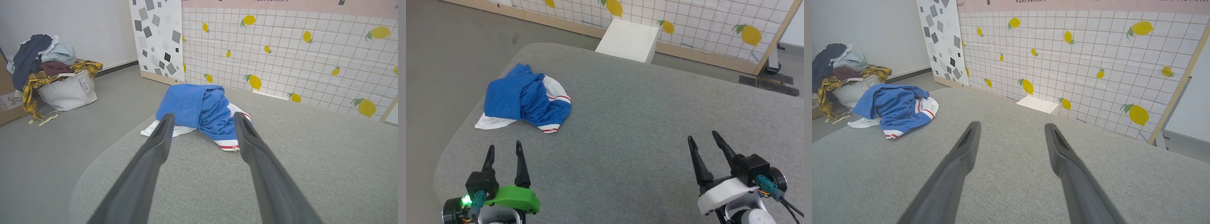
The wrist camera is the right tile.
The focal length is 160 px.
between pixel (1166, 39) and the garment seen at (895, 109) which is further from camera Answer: Pixel (1166, 39) is more distant.
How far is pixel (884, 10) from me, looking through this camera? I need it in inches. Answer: It's 56.7 in away.
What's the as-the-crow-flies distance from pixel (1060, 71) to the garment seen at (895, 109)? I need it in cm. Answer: approx 76.0 cm
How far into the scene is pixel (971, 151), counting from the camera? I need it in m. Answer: The camera is 0.089 m from pixel (971, 151).
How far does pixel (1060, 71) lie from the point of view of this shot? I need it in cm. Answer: The camera is 87.1 cm from pixel (1060, 71).
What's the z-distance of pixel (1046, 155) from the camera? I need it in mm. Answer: The depth is 310 mm.
